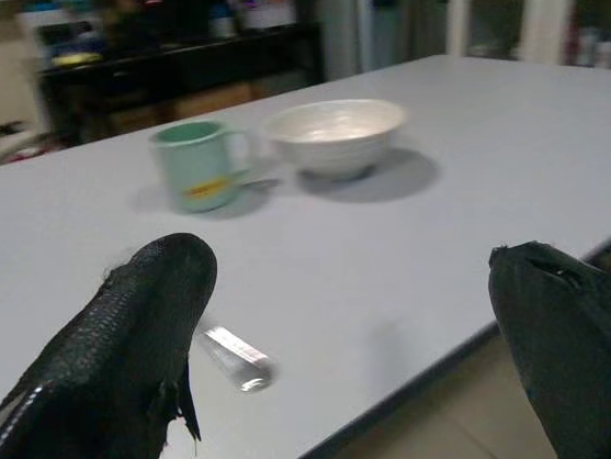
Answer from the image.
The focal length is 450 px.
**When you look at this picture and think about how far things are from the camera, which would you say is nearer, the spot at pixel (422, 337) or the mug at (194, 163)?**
the spot at pixel (422, 337)

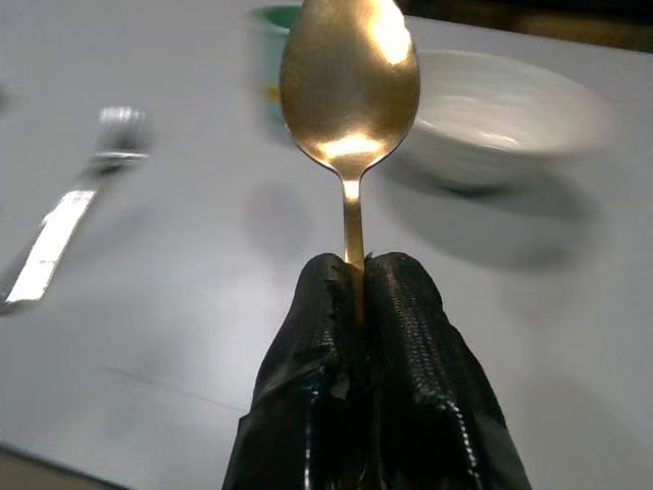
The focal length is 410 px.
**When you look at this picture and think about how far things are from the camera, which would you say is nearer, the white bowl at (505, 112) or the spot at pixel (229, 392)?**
the spot at pixel (229, 392)

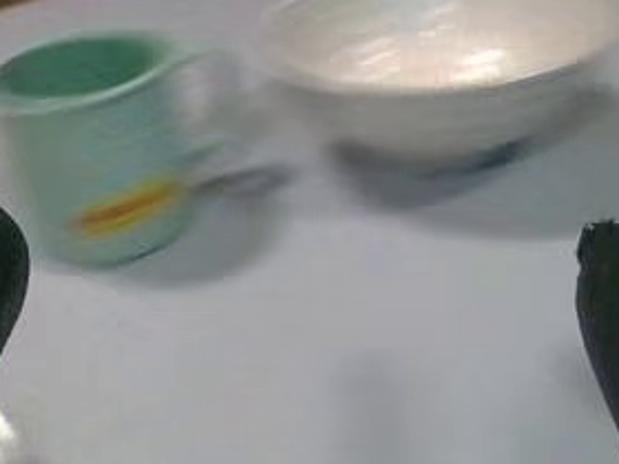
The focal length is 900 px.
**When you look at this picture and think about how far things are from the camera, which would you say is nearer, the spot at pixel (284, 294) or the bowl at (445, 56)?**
the spot at pixel (284, 294)

